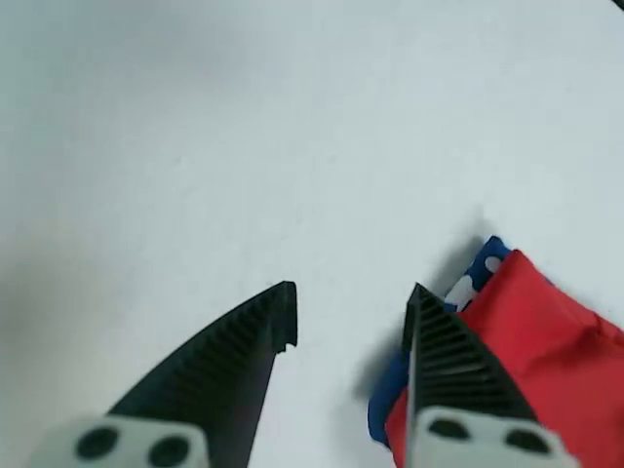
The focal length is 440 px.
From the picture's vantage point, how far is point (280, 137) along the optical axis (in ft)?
0.878

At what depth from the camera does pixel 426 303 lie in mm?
119

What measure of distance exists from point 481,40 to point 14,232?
1.003 feet

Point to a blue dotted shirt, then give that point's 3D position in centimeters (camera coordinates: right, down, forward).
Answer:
(479, 265), at (10.0, 2.0, 27.7)

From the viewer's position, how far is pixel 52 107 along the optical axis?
0.248m

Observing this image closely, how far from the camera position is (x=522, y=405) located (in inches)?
3.31

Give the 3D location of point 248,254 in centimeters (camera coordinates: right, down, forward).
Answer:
(-4.4, 1.2, 26.7)

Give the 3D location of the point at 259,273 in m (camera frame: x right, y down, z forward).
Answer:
(-0.037, 0.024, 0.268)

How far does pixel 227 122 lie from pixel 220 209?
5.2 centimetres

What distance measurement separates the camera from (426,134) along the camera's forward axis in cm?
28.2

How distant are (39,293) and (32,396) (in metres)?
0.059

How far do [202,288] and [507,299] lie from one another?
17.9cm

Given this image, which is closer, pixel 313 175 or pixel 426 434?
pixel 426 434

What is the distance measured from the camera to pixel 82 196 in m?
0.252

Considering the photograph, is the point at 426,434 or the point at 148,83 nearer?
the point at 426,434

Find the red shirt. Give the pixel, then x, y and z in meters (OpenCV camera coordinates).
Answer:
[526,362], at (0.125, 0.078, 0.269)

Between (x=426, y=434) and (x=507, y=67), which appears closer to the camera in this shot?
(x=426, y=434)

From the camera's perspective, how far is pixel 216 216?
263mm

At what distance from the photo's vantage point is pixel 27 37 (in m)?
0.245
